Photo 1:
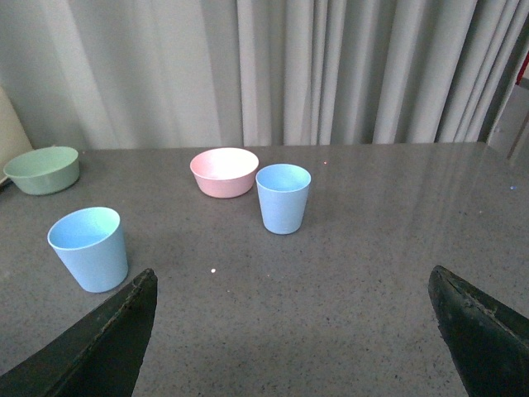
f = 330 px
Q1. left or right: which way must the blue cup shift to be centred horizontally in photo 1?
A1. right

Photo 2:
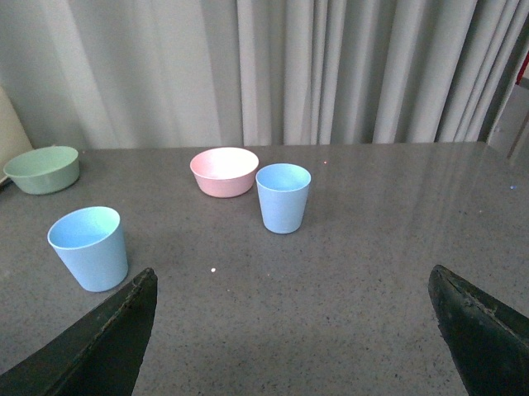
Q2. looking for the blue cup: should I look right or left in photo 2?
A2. left

